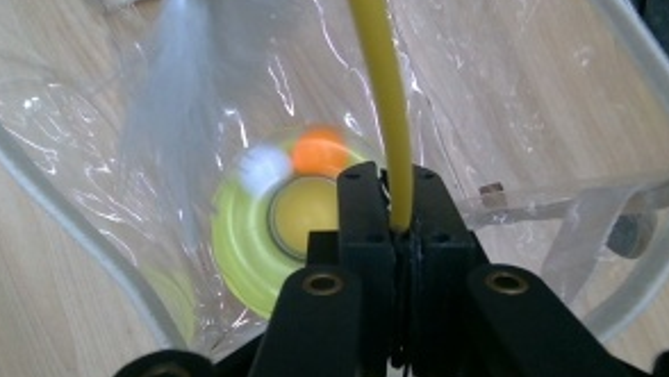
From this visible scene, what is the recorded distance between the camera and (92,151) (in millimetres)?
324

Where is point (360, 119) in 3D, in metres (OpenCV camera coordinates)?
(0.019, -0.050, 0.354)

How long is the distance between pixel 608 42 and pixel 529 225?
171 mm

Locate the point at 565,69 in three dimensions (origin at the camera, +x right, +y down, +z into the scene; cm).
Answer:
(18.5, -9.6, 38.6)

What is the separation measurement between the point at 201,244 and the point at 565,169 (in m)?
0.276

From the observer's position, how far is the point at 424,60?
1.204 ft

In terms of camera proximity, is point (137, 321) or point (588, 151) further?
point (588, 151)

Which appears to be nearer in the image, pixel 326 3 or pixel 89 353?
pixel 89 353

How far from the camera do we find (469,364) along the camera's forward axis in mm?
75

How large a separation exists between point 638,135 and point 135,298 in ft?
1.296

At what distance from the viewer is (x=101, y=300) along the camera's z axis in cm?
31.7

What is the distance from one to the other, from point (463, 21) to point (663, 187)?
249 mm

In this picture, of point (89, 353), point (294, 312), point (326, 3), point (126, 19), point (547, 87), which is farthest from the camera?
point (547, 87)

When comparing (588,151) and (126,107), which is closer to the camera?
(126,107)

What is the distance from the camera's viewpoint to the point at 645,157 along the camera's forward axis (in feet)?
1.280

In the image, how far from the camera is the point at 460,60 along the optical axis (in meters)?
0.372

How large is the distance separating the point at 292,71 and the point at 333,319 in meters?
0.303

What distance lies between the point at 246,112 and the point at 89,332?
0.566ft

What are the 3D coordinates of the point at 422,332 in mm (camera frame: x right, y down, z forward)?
(15, 24, 83)

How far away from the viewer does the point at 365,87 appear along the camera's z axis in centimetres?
35.7

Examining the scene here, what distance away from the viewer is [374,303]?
0.082 metres

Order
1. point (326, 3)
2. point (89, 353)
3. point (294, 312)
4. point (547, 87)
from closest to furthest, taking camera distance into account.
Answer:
point (294, 312) → point (89, 353) → point (326, 3) → point (547, 87)

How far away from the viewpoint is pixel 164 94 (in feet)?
1.095
